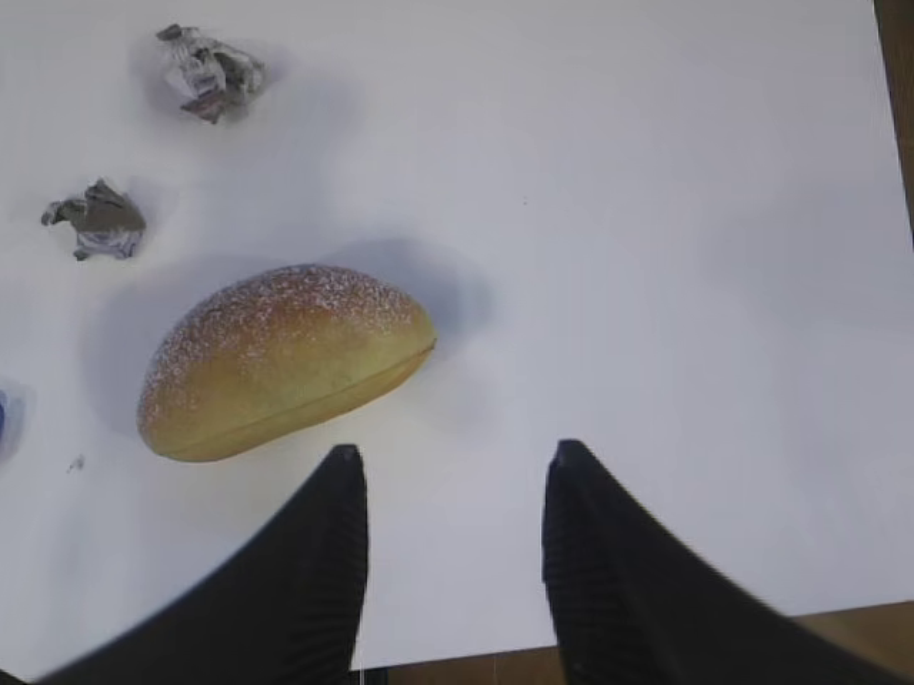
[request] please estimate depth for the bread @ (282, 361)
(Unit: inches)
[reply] About 9.9 inches.
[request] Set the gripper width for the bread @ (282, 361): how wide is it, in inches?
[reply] About 2.3 inches.
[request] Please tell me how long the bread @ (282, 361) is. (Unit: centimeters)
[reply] About 11.0 centimeters.
